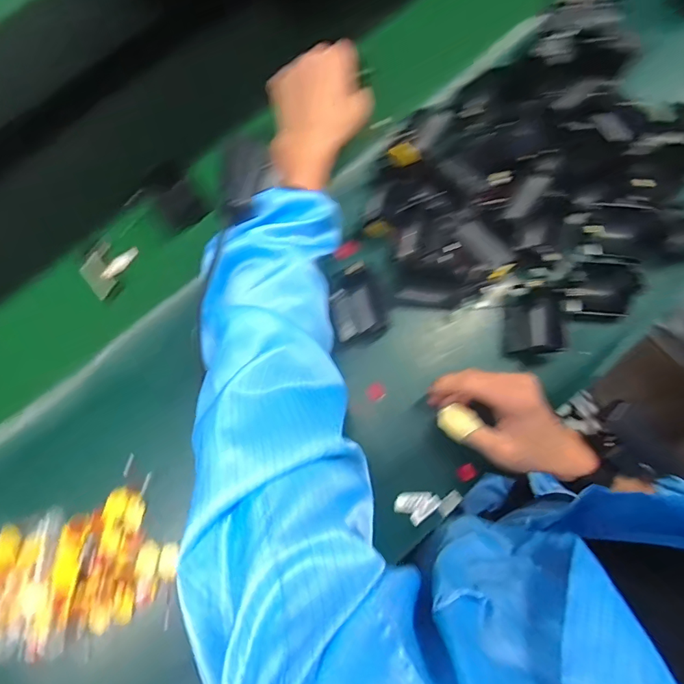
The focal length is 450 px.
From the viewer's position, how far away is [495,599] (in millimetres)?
255

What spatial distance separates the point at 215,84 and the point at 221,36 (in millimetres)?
62

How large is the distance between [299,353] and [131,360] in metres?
0.219

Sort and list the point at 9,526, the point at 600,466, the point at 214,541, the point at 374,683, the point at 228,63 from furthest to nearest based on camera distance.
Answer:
the point at 228,63 > the point at 9,526 > the point at 600,466 > the point at 214,541 > the point at 374,683

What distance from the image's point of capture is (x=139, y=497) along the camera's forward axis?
1.463 feet

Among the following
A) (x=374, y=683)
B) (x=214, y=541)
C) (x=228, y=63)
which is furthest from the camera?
(x=228, y=63)

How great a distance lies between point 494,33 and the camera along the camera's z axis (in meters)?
0.630

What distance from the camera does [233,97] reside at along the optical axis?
68.0 cm

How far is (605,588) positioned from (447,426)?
0.205 m

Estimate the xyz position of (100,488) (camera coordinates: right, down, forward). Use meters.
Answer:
(-0.244, 0.148, 0.452)

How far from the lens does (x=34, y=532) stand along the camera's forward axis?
0.443 metres

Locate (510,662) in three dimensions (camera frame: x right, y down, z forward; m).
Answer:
(0.079, 0.150, 0.209)

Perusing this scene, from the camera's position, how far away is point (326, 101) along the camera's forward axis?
16.85 inches

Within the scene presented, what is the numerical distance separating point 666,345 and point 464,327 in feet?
1.802

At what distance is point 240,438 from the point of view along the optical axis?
0.886 ft

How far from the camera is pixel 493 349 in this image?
47.9 cm

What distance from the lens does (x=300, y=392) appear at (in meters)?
0.323

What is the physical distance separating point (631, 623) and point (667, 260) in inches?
15.91

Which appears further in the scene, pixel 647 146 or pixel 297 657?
pixel 647 146

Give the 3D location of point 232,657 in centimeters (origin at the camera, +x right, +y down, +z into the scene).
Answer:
(-5.1, 14.5, 20.6)

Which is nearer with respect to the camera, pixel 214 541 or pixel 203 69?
pixel 214 541

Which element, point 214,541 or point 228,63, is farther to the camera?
point 228,63

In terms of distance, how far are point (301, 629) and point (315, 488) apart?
2.85 inches
